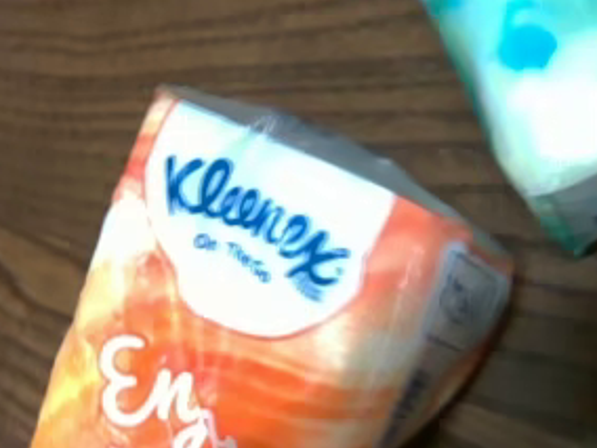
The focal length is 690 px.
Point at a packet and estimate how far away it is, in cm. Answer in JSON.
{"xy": [297, 291], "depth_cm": 8.3}
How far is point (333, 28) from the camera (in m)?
0.127
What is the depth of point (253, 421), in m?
0.083
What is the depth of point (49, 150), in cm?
16.5
